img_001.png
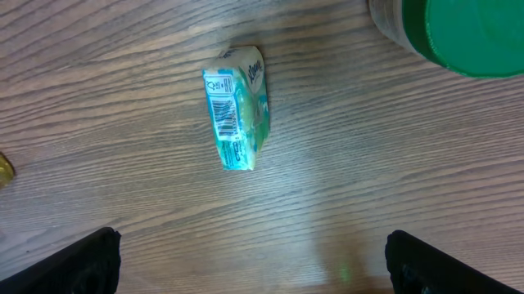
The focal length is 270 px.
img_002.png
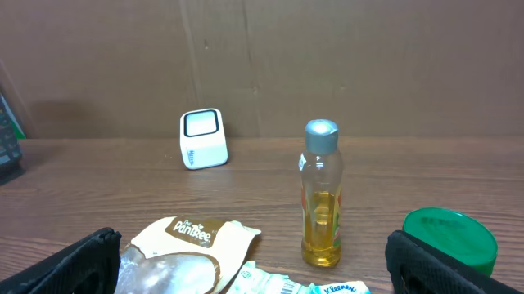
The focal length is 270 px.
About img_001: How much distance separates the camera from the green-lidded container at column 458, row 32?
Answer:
~10.1 cm
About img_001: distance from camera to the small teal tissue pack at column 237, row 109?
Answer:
~15.8 cm
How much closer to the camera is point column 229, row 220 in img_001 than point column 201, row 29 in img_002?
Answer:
29.4 cm
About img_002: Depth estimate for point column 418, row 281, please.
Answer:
~7.8 cm
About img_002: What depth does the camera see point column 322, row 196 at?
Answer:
~26.1 cm
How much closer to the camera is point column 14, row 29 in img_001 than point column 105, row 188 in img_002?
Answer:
31.2 cm
